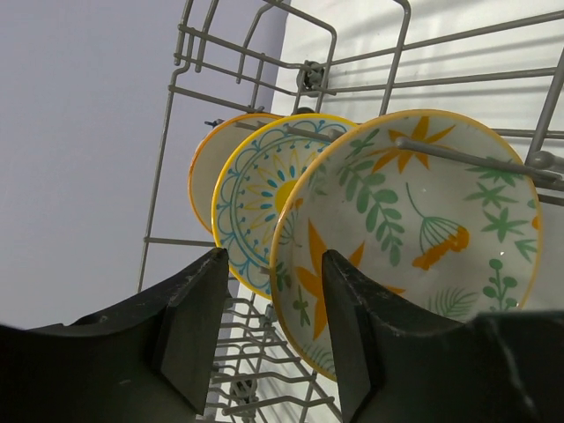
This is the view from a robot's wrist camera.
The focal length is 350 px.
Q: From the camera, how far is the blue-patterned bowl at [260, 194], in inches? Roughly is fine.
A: The camera sees the blue-patterned bowl at [260, 194] at a depth of 9 inches.
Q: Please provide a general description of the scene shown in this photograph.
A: Three dishes with yellow or orange rims stand on edge in a grey wire rack. The nearest is decorated with leaves and flowers, and two dark gripper fingers are positioned beside it. A pale surface is visible behind the rack.
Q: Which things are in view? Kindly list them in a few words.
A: Patterned dishes, wire rack, dark gripper fingers
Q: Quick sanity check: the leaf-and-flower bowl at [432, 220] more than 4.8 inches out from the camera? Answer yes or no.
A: yes
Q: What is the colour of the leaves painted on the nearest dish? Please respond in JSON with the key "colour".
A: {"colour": "green"}
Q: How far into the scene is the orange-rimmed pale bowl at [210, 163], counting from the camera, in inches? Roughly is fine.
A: From where the picture was taken, the orange-rimmed pale bowl at [210, 163] is about 10 inches away.
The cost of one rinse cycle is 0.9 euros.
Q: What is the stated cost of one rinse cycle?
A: The stated cost of one rinse cycle is 0.9 euros.
